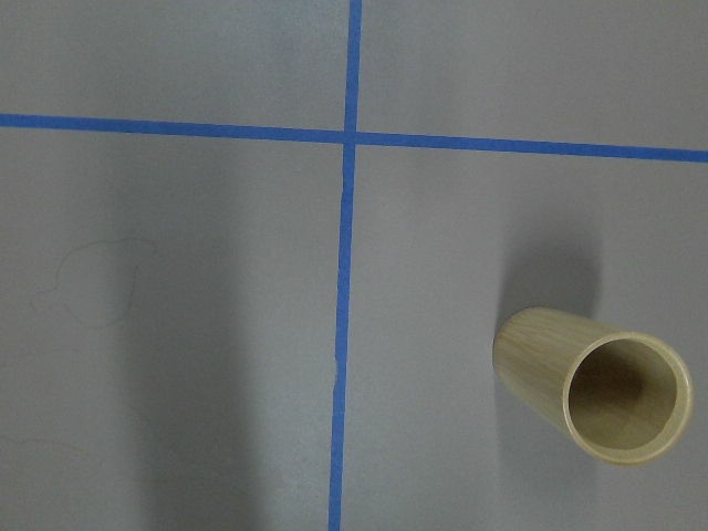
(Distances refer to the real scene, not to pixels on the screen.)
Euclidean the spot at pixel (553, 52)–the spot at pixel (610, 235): 159 mm
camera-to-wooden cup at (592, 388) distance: 398 mm
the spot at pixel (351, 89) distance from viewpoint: 413 mm
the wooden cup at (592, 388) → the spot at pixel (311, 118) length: 307 mm
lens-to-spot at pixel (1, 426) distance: 403 mm
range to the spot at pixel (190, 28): 403 mm
